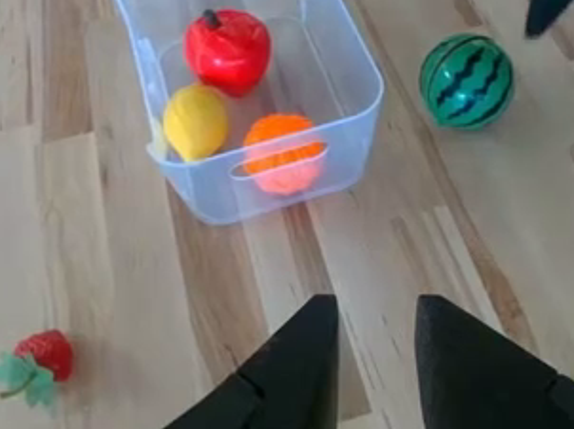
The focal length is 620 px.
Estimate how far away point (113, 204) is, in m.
0.416
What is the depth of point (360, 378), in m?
0.350
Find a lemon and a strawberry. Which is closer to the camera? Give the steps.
Lemon: pixel (194, 116), depth: about 38.8 cm
Strawberry: pixel (29, 369), depth: about 33.0 cm
Comparison: 33.0 < 38.8
Answer: strawberry
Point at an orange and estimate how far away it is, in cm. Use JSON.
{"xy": [286, 169], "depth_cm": 35.8}
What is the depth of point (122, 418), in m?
0.345
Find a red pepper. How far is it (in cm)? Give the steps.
Position in the image: (227, 44)
Edges: (189, 29), (265, 67)
Size in pixels = sqrt((265 - 189)^2 + (67 - 29)^2) = 85 px
True size: about 5.7 cm
Distance from the camera = focal length * true size / size in pixels = 620 * 5.7 / 85 = 41.6 cm
